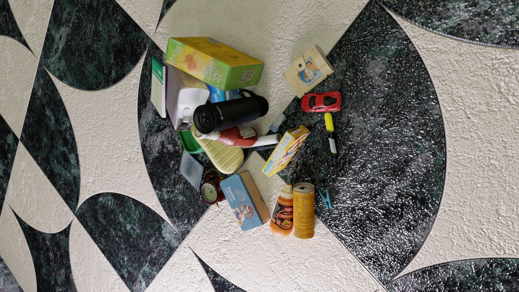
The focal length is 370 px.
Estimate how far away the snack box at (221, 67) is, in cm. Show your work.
Endpoints: (168, 42), (258, 83)
Physical size ≈ 26.1 cm
Size in pixels = sqrt((258 - 168)^2 + (83 - 42)^2) = 99 px
Distance = focal length * physical size / size in pixels = 370 * 26.1 / 99 = 97.5 cm
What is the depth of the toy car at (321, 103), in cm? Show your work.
Endpoints: (300, 103), (341, 100)
Physical size ≈ 10.0 cm
Size in pixels = sqrt((341 - 300)^2 + (103 - 100)^2) = 41 px
Distance = focal length * physical size / size in pixels = 370 * 10.0 / 41 = 90.2 cm
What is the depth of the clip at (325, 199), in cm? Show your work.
Endpoints: (326, 188), (331, 208)
Physical size ≈ 5.5 cm
Size in pixels = sqrt((331 - 326)^2 + (208 - 188)^2) = 21 px
Distance = focal length * physical size / size in pixels = 370 * 5.5 / 21 = 96.9 cm
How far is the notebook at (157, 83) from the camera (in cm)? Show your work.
Endpoints: (157, 60), (158, 113)
Physical size ≈ 16.3 cm
Size in pixels = sqrt((158 - 157)^2 + (113 - 60)^2) = 53 px
Distance = focal length * physical size / size in pixels = 370 * 16.3 / 53 = 113.8 cm
